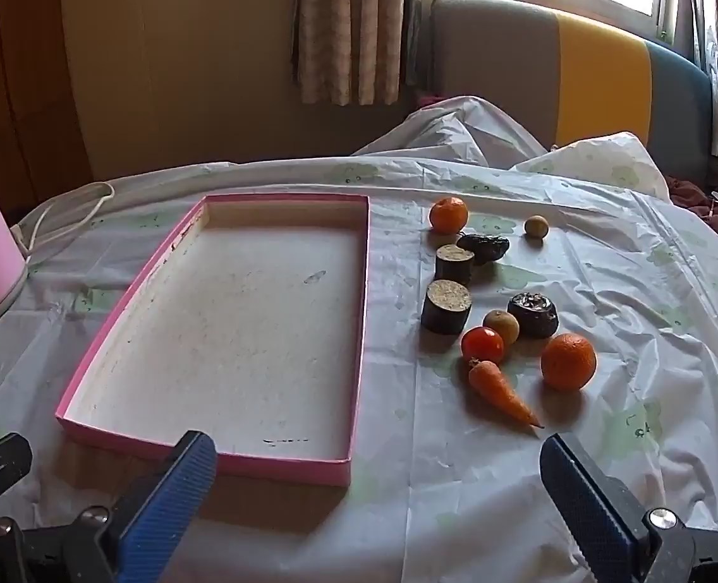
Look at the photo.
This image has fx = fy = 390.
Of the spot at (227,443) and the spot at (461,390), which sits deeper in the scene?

spot at (461,390)

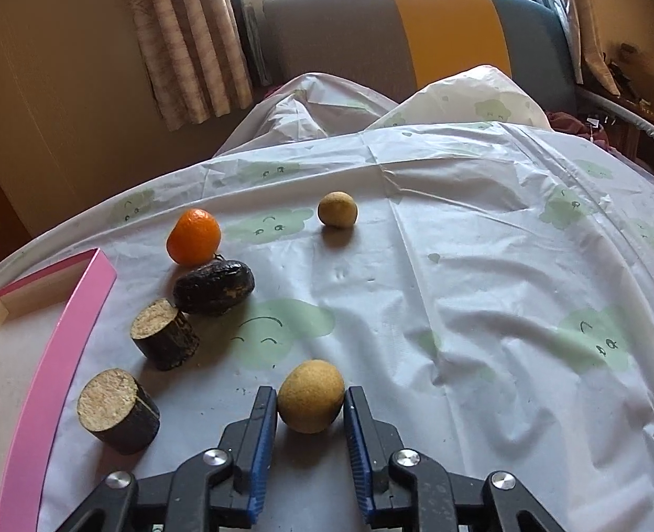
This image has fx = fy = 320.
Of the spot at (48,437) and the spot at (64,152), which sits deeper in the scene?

spot at (64,152)

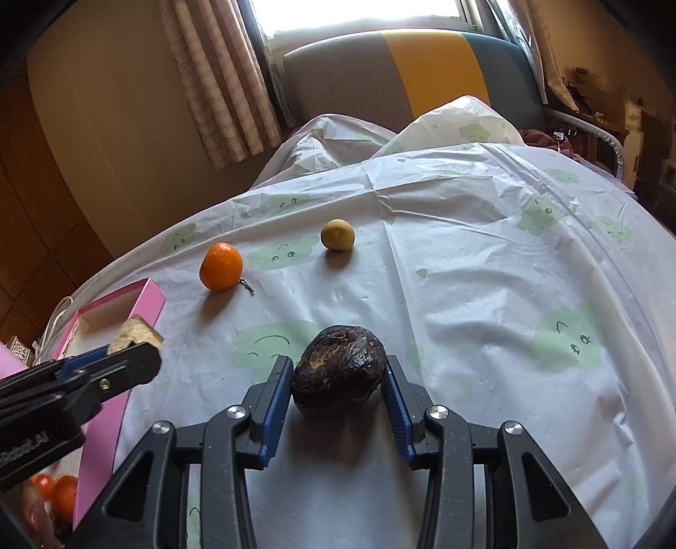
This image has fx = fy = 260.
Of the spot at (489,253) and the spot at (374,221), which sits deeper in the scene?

spot at (374,221)

